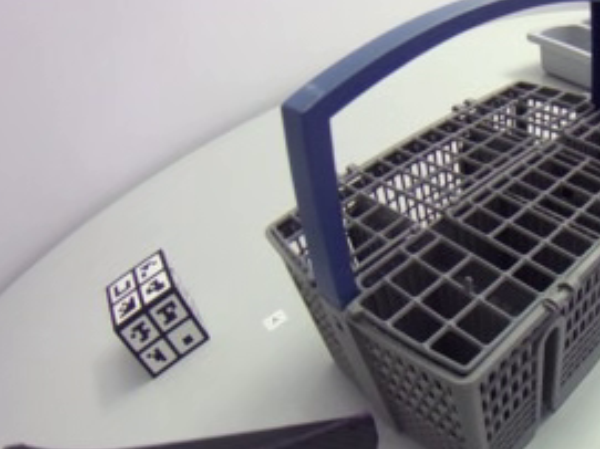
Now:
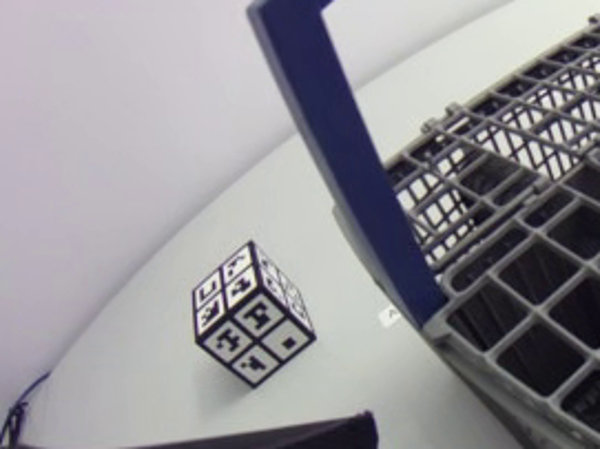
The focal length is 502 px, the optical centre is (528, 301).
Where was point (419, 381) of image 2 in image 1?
[301, 372]
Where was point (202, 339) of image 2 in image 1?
[120, 329]
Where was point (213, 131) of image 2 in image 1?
[111, 143]
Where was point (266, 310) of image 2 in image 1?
[175, 309]
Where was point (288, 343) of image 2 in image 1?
[187, 340]
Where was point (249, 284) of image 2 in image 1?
[162, 285]
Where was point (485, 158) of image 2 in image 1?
[378, 207]
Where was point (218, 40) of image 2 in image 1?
[131, 57]
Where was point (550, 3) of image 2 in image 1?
[418, 66]
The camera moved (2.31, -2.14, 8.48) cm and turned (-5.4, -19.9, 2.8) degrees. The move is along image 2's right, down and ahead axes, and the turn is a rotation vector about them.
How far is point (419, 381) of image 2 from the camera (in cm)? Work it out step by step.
In image 1: (301, 372)
Lens distortion: too large to triangulate
Depth ≈ 26.9 cm
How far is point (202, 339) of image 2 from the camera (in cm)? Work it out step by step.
In image 1: (120, 329)
Lens distortion: too large to triangulate
Depth ≈ 26.2 cm
